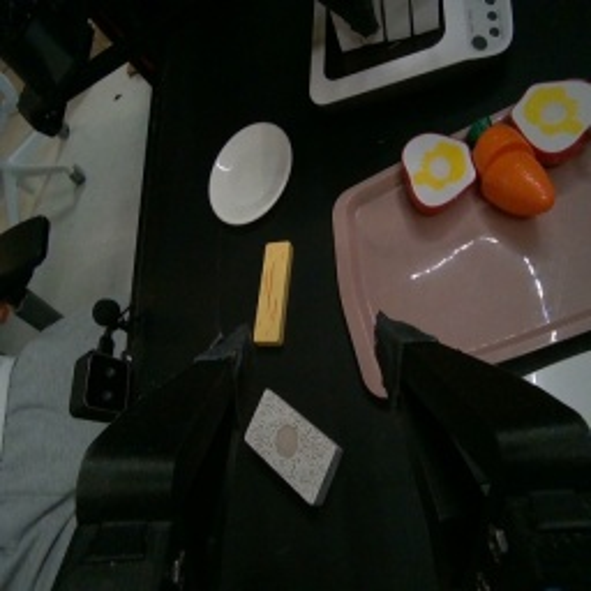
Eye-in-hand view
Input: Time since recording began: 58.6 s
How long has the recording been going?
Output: It has been going for 58.6 seconds.
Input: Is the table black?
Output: Yes, the table is black.
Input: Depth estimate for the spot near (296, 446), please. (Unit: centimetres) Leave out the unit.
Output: 28.1
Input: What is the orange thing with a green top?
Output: A toy carrot
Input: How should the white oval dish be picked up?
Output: Gently, by its rim
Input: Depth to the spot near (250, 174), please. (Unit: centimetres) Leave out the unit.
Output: 41.6
